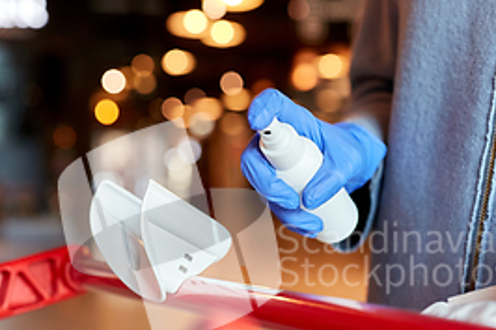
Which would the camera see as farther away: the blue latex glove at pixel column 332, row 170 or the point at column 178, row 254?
The blue latex glove at pixel column 332, row 170
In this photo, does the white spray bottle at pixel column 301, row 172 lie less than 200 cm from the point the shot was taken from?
Yep
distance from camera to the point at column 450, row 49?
82.9 cm
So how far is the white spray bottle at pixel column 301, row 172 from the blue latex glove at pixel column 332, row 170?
3.2 cm
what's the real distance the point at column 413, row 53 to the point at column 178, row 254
35.9 cm
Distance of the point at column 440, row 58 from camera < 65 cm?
Nope
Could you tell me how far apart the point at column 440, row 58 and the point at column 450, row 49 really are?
1.4 cm
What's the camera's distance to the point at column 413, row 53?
85.7 cm
